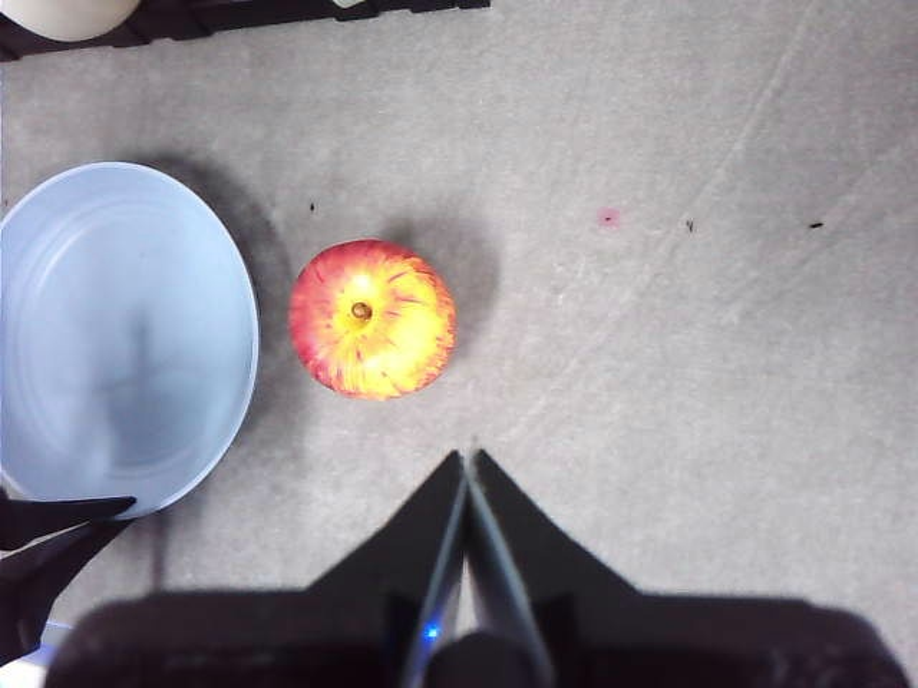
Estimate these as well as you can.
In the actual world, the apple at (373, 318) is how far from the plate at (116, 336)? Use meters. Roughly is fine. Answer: Around 0.21 meters.
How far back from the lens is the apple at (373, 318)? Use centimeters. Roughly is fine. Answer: Around 28 centimeters.
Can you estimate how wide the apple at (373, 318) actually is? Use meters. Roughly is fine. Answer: Around 0.08 meters.
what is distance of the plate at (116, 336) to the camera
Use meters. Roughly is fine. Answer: Around 0.40 meters.
